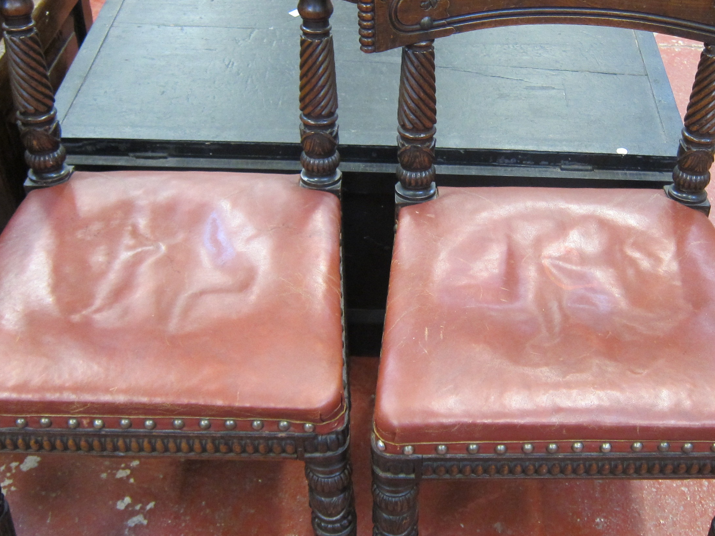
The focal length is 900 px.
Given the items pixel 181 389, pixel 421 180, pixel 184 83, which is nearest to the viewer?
pixel 181 389

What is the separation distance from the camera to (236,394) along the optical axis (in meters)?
1.21

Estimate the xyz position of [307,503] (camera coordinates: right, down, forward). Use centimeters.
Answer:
(-9, 44, 172)

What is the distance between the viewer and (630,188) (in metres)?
1.63

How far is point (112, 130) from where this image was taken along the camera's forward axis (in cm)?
172

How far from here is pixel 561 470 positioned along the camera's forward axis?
4.07ft

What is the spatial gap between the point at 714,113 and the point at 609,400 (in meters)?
0.54

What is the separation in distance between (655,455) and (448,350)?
314mm

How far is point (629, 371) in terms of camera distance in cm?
121

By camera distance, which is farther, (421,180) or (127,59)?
(127,59)

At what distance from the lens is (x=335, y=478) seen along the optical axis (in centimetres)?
130

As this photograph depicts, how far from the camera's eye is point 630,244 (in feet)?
4.63

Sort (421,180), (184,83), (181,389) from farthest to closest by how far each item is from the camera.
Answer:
1. (184,83)
2. (421,180)
3. (181,389)

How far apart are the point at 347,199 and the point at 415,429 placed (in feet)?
2.23

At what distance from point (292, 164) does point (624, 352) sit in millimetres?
776

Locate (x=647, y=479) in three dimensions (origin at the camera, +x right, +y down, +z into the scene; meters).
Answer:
(0.43, 0.31, 1.30)

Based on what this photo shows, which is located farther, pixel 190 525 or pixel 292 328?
pixel 190 525

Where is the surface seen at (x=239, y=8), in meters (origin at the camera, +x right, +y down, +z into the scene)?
(-0.27, -0.59, 2.06)

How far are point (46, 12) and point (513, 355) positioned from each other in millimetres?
1329

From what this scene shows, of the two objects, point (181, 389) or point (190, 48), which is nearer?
point (181, 389)

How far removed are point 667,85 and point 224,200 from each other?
3.14 feet

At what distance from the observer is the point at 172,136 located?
1714 millimetres

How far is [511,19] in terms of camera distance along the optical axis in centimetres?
139
